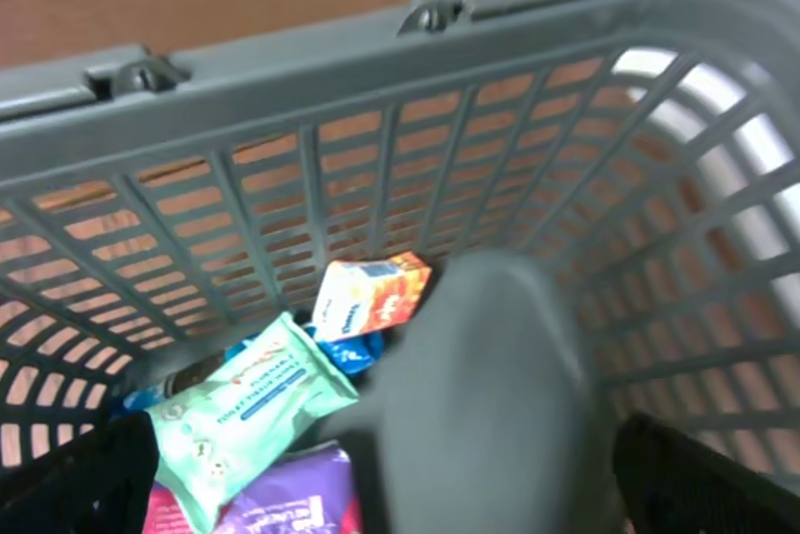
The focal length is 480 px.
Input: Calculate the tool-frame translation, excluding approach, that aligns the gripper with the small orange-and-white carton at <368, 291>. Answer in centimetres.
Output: Shift 0.9 cm left and 8.0 cm down.
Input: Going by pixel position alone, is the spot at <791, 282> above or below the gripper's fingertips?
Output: The spot at <791, 282> appears above the gripper's fingertips in the picture.
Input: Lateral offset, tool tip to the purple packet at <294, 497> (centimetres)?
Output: Around 5.2 cm left.
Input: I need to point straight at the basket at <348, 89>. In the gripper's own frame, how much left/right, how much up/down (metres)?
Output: Move 0.012 m left and 0.053 m up.
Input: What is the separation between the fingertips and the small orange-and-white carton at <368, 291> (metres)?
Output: Looks like 0.220 m.
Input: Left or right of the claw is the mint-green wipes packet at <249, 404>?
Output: Easy: left.
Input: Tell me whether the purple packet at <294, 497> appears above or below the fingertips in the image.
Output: The purple packet at <294, 497> appears below the fingertips in the image.
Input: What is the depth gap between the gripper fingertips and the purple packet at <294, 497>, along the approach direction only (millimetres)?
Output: 125 mm forward.
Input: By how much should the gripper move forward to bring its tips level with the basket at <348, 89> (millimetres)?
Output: The basket at <348, 89> is 115 mm ahead.
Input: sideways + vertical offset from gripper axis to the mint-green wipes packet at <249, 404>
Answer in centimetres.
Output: You'd move 8.1 cm left and 13.2 cm down.
